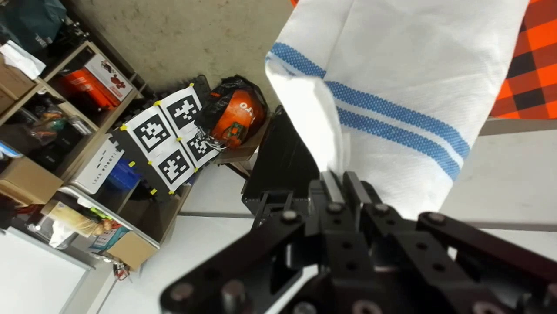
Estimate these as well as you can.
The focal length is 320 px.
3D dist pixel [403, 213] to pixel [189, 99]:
6.3 ft
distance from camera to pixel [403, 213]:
0.6 ft
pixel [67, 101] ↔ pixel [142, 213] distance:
2.6 ft
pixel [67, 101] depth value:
5.8 ft
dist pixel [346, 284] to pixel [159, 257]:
7.0 ft
